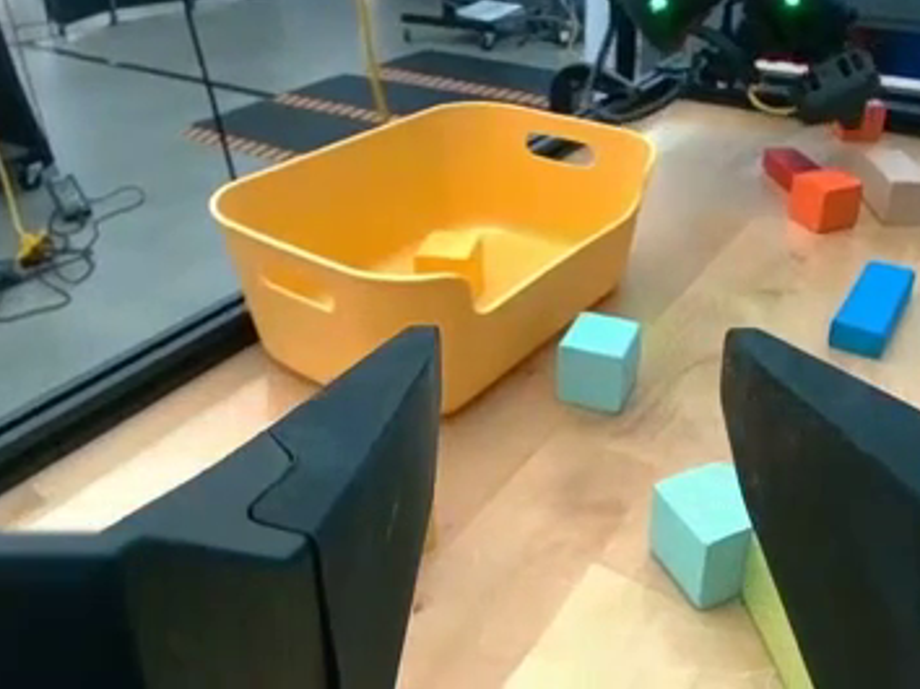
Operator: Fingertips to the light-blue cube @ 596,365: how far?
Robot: 0.254 m.
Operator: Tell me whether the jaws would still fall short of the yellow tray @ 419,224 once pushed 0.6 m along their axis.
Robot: No.
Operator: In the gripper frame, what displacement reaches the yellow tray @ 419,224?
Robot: Left by 0.061 m, down by 0.111 m, forward by 0.376 m.
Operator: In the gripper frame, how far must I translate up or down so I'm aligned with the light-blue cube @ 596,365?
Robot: Down by 0.120 m.
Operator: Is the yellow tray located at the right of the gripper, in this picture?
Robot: No.
